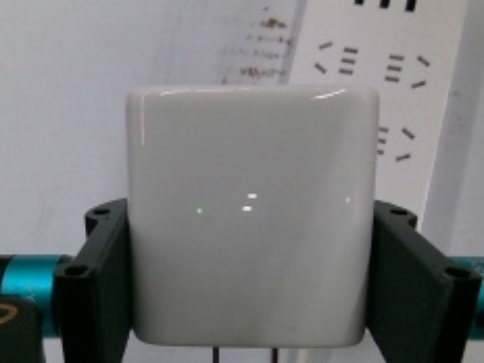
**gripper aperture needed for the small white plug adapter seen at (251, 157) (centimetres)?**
Roughly 4.9 centimetres.

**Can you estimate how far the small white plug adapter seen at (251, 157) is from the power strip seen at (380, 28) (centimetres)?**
Roughly 21.9 centimetres.

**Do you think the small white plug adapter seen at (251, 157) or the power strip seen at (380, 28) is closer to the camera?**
The small white plug adapter.

